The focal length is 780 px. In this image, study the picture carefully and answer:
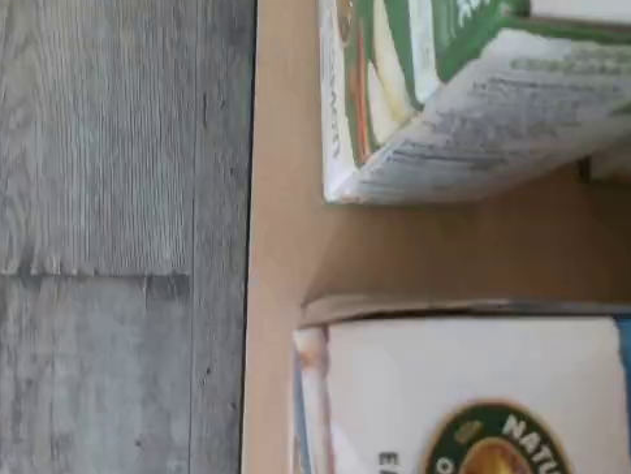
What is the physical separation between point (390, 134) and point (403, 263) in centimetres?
12.9

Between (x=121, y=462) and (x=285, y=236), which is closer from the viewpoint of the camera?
(x=285, y=236)

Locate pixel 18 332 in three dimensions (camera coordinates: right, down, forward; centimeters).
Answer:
(-14.4, 4.6, 38.2)

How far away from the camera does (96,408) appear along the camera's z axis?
381 mm

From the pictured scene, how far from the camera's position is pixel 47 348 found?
382mm

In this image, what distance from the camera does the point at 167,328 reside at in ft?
1.27

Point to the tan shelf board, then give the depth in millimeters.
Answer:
(282, 225), 319 millimeters

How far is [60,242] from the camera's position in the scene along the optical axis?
388 mm

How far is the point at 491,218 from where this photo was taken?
32.6 cm

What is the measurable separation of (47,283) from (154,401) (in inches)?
3.08

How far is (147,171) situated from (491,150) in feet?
0.76

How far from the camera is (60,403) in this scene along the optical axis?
38.0 centimetres

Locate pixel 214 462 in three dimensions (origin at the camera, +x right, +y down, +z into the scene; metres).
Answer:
(-0.050, 0.110, 0.384)

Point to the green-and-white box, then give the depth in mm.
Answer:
[470,44], 135 mm

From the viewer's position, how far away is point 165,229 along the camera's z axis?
1.292ft

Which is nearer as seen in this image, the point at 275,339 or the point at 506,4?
the point at 506,4

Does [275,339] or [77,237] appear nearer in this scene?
[275,339]

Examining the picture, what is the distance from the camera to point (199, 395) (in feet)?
1.27

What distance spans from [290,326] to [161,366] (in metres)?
0.10
